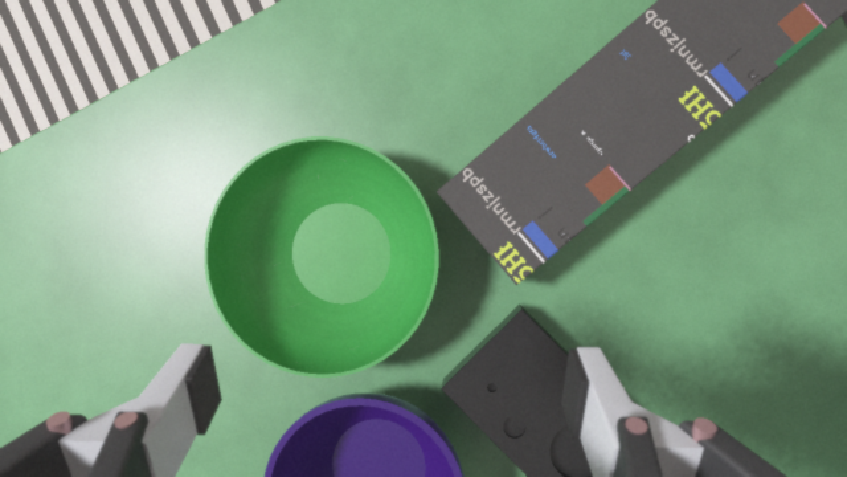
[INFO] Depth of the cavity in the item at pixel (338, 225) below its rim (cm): 5.0
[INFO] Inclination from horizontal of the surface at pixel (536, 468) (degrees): 0
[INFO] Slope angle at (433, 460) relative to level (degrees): 44
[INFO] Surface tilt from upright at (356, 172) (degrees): 42
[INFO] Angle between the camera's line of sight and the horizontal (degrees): 84
